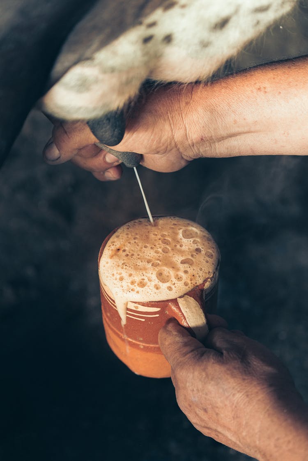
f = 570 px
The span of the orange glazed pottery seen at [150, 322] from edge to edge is 0.09 m.
